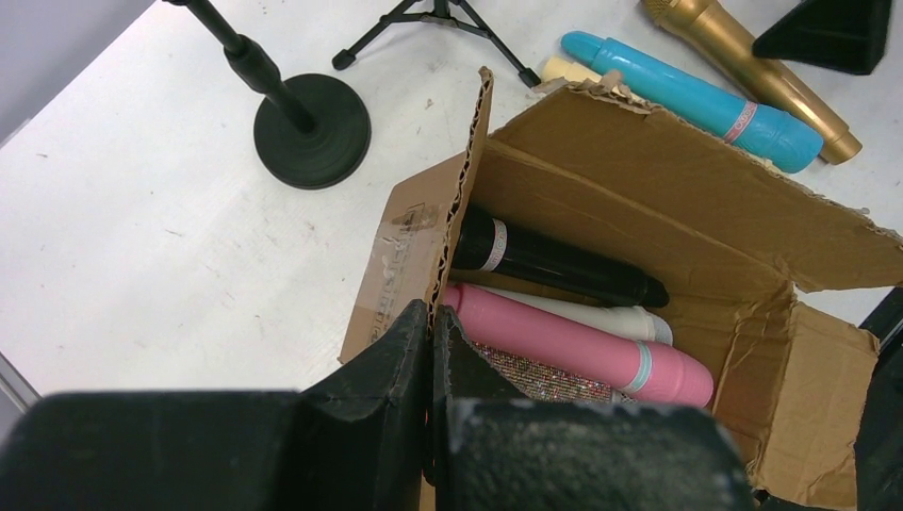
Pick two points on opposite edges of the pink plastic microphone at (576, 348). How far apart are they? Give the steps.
True span ≈ 3.1 cm
Edge pixels: (570, 370), (584, 324)
Span in the image = sqrt((584 - 570)^2 + (370 - 324)^2) = 48 px
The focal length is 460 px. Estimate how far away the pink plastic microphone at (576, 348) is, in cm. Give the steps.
Distance = focal length * true span / span in the image = 460 * 3.1 / 48 = 29.7 cm
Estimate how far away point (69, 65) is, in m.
0.453
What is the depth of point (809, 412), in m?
0.277
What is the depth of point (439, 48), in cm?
44.2
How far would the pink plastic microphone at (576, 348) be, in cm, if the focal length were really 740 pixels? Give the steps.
Distance = focal length * true span / span in the image = 740 * 3.1 / 48 = 47.8 cm
